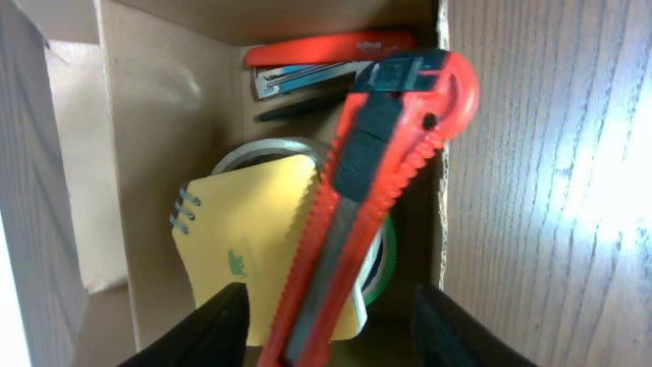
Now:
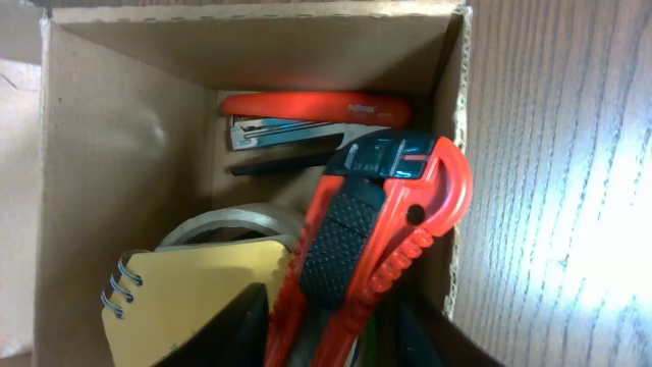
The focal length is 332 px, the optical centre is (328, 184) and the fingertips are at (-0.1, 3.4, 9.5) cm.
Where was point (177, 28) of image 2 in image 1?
out of view
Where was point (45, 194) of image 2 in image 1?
[116, 140]
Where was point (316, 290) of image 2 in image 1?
[348, 188]
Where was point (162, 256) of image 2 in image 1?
[215, 178]
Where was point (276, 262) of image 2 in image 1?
[309, 178]
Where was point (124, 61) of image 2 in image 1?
[159, 24]
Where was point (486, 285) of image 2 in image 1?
[496, 199]
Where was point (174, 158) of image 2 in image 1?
[209, 110]
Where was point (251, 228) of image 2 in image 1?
[282, 154]
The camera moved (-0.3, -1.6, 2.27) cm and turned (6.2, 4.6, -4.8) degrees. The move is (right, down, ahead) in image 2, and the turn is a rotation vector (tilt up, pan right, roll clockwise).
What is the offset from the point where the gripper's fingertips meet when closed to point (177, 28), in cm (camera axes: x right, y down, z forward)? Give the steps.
In image 1: out of view, so can't triangulate
Depth ≈ 10.6 cm
Right of the camera = (x − centre x) × depth / focal length = (177 − 328) × 10.6 / 332 = -4.8 cm
Down from the camera = (y − centre y) × depth / focal length = (28 − 184) × 10.6 / 332 = -5.0 cm
From the fingertips = (right, down, depth) − fingertips = (-4.8, -5.0, 10.6) − (-0.1, 3.4, 9.5) = (-4.7, -8.4, 1.1) cm
Between the fingers? no
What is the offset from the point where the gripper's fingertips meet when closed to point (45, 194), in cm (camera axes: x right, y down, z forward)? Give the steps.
In image 1: (116, 140)
Lens distortion: small
Corrected for the turn = (116, 140) rotated by (-6.2, -4.6, 4.8) degrees = (82, 155)
Parallax in y = 155 − 194 = -39 px
Pixels from centre = 155 − 184 = -29 px
Depth = (focal length × move down − pixels from centre × move ahead) / parallax = (332 × (-1.6) − (-29) × 2.27) / (-39) = (-531.2 − (-65.83)) / (-39) = -465.37 / (-39) = 11.9 cm
Right of the camera ≈ -10.3 cm
Down from the camera ≈ 0.4 cm
From the fingertips = (right, down, depth) − fingertips = (-10.3, 0.4, 11.9) − (-0.1, 3.4, 9.5) = (-10.2, -3.0, 2.4) cm
Between the fingers? no
